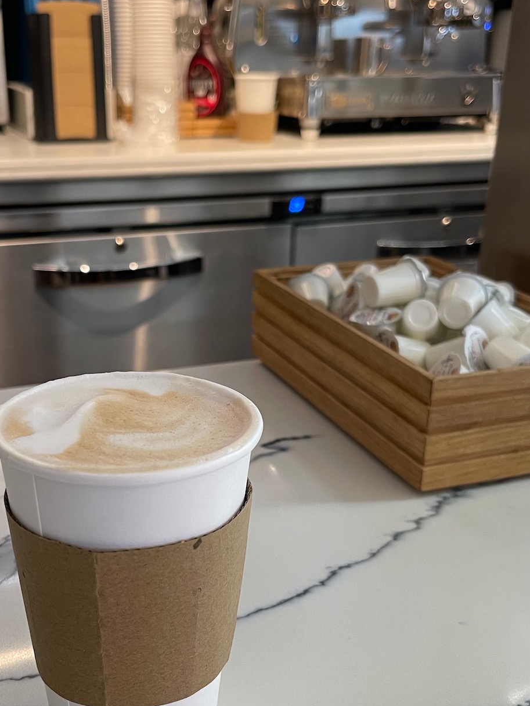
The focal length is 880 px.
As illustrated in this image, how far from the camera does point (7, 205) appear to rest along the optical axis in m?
1.81

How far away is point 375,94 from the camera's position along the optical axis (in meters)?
2.29

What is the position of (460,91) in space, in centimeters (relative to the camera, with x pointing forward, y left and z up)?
(239, -51, 68)

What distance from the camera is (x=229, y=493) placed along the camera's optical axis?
39 centimetres

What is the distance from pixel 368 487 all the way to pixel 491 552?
0.12 m

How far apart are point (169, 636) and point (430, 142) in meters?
2.04

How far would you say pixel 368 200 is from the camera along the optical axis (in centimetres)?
213

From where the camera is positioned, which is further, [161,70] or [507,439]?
[161,70]

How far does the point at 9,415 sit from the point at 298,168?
1.67 m

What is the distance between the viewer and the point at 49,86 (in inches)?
78.4

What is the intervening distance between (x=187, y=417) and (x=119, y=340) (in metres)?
1.59

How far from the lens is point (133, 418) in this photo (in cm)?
43

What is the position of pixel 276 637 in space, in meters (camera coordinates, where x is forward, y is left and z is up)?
(0.54, -0.01, -0.18)

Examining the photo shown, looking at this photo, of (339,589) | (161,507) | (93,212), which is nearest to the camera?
(161,507)

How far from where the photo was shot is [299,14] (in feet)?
7.27

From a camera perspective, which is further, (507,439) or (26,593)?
(507,439)

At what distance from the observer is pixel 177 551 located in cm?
37

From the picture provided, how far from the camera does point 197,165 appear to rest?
1920mm

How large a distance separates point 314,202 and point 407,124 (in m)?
0.56

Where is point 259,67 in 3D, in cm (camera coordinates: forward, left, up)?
(221, 2, 70)

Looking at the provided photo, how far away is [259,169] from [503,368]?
1332 mm

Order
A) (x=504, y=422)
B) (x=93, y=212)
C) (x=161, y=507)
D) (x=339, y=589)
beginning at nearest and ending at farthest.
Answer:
(x=161, y=507), (x=339, y=589), (x=504, y=422), (x=93, y=212)

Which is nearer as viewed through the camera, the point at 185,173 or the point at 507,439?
the point at 507,439
